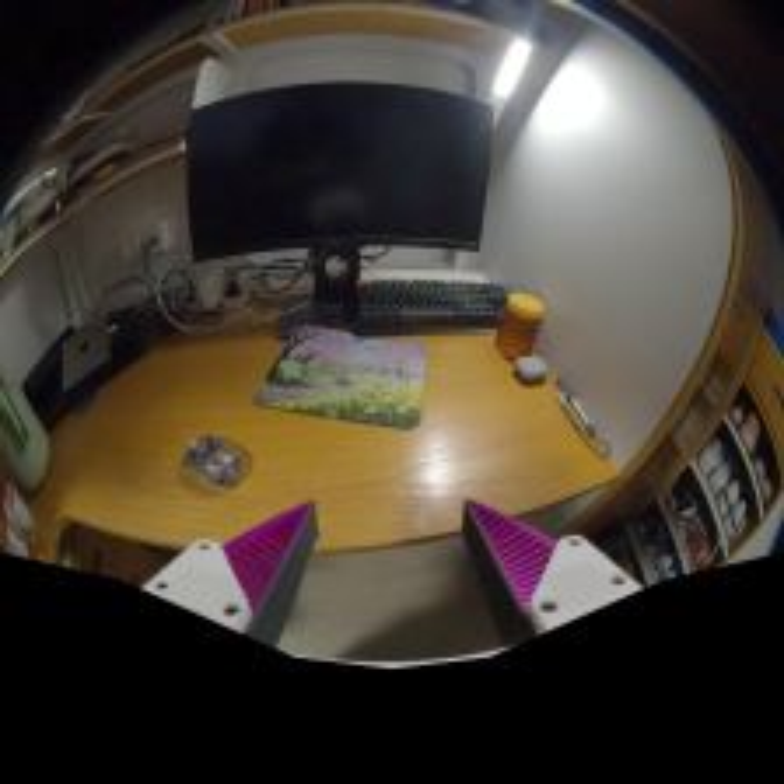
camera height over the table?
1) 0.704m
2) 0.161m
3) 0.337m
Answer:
3
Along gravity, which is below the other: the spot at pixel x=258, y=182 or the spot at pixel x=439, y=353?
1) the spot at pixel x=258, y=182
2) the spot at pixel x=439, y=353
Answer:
2
